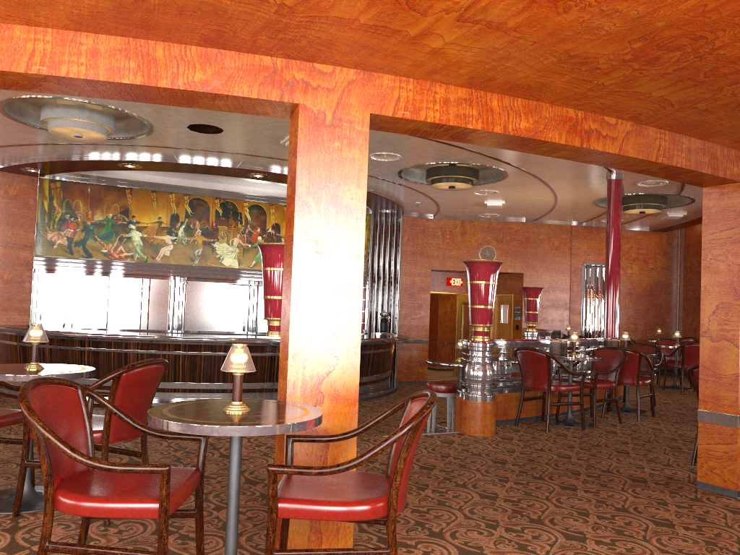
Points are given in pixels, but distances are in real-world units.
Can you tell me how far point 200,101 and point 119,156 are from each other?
702 cm

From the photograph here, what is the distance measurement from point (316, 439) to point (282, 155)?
671cm

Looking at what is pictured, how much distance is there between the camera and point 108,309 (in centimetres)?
1121

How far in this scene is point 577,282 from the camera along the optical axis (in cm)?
1402

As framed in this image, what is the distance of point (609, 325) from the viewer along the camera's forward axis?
30.1 ft

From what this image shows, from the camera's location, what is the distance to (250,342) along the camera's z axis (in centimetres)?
917

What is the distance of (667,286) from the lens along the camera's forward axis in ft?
47.8

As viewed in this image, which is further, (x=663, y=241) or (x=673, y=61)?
(x=663, y=241)

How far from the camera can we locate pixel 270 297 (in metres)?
5.16

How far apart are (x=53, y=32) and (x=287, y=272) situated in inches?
55.8

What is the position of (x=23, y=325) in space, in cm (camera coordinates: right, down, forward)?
(-566, 64, 1047)

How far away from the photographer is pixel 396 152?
27.7ft

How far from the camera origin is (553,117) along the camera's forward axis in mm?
3423

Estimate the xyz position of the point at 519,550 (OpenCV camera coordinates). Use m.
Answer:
(0.71, 1.26, 3.06)

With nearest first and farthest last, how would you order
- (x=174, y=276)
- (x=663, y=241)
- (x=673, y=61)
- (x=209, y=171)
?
(x=673, y=61), (x=209, y=171), (x=174, y=276), (x=663, y=241)

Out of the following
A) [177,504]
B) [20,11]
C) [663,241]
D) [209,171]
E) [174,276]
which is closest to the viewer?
[177,504]

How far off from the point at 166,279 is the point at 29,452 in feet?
29.4

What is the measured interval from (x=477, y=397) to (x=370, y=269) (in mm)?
7714

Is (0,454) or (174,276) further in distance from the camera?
(174,276)

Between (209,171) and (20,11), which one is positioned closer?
(20,11)

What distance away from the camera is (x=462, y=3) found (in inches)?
92.2

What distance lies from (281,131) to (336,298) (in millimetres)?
5138

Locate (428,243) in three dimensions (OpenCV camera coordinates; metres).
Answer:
(1.27, -0.92, 13.86)
